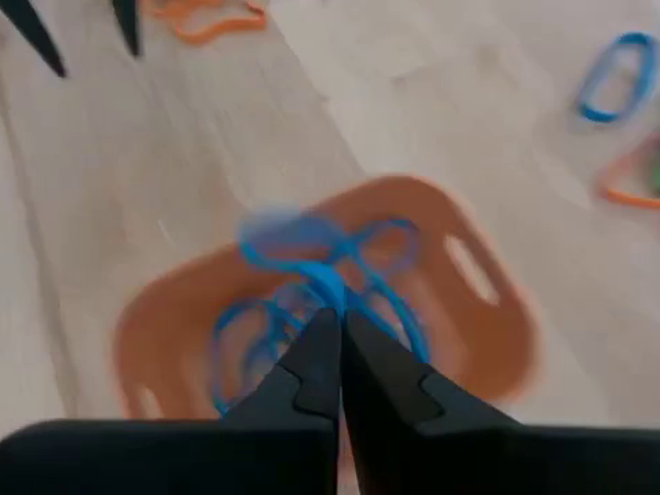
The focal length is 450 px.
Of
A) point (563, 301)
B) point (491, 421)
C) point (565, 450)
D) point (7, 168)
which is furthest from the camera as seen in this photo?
point (7, 168)

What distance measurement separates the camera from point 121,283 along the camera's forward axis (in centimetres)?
23.7

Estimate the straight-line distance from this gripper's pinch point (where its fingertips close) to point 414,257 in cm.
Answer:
13.5

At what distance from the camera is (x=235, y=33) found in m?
0.30

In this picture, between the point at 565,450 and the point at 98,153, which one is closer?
the point at 565,450

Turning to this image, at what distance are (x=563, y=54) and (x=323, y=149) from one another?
173 millimetres

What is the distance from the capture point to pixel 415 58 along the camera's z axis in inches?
11.73

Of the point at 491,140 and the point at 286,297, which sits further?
the point at 491,140

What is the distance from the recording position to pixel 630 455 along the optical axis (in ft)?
0.12

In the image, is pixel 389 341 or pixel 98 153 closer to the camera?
pixel 389 341

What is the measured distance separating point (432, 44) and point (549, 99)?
0.08 metres

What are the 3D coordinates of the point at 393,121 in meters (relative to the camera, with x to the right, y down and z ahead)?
(0.039, -0.078, 0.279)

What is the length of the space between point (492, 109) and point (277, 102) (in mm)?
135

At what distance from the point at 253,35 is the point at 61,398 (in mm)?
253

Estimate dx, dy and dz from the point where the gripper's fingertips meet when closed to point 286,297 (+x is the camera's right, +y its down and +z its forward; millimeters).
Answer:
(-27, 7, 120)

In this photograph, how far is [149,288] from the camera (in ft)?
0.77

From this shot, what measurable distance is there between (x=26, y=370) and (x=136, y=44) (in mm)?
172

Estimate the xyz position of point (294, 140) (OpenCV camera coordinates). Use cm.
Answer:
(-2.2, -6.5, 27.2)

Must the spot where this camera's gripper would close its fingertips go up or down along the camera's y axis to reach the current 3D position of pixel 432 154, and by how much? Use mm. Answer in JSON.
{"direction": "up", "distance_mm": 74}

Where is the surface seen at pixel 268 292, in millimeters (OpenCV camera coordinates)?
(-32, 23, 231)

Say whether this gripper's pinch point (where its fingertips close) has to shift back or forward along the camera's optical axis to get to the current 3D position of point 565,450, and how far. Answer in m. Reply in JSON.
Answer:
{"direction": "back", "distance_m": 0.073}

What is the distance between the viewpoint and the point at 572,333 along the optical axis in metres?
0.23

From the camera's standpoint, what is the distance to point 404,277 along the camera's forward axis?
0.24 metres

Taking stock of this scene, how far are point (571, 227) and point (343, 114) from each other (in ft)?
0.48

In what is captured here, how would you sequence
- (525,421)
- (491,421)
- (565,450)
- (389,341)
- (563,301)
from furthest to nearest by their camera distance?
(563,301) > (525,421) > (389,341) > (491,421) > (565,450)

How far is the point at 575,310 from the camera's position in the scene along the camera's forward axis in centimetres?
23.7

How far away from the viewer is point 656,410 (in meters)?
0.22
